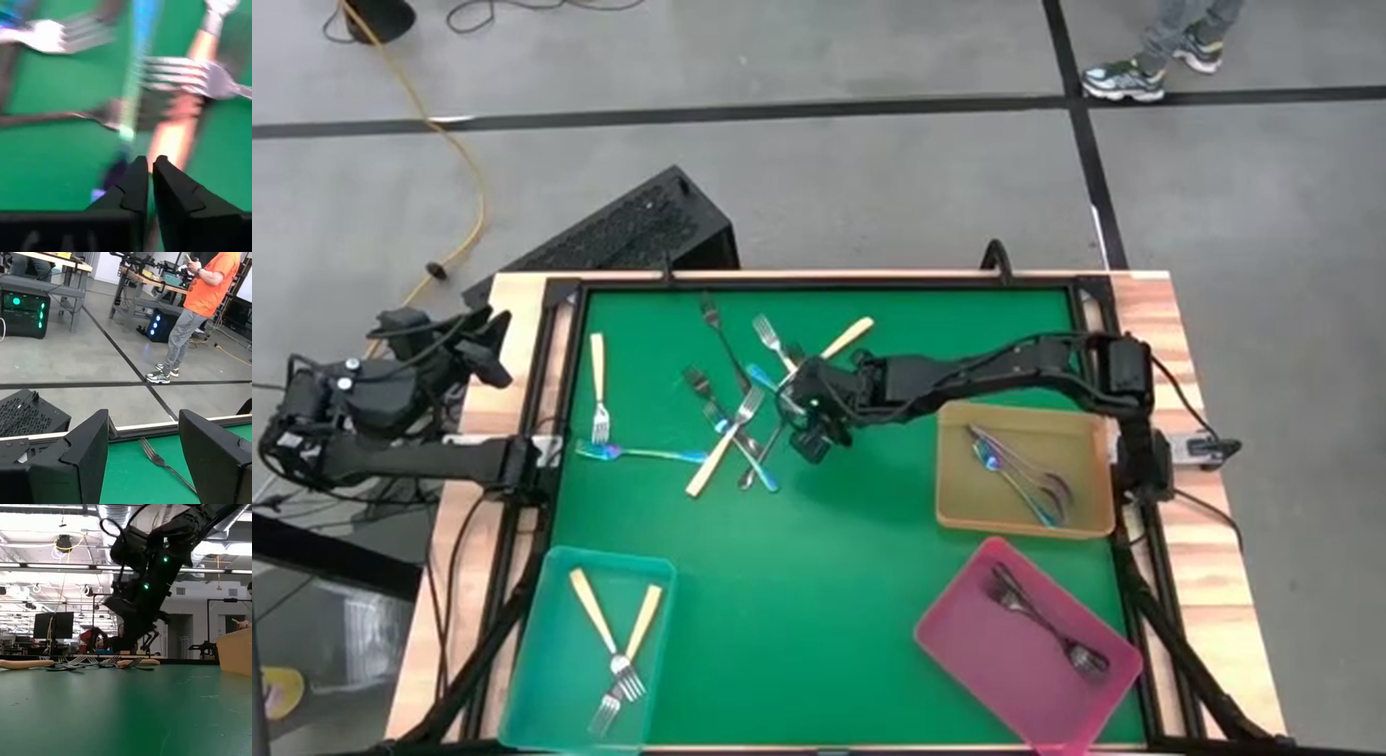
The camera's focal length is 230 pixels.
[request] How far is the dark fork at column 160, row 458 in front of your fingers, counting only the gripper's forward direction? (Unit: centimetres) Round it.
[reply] 28 cm
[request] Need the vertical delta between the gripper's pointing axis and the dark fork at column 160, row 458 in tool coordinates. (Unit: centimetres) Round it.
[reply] down: 25 cm
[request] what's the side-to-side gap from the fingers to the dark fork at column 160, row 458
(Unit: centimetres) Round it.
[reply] right: 6 cm
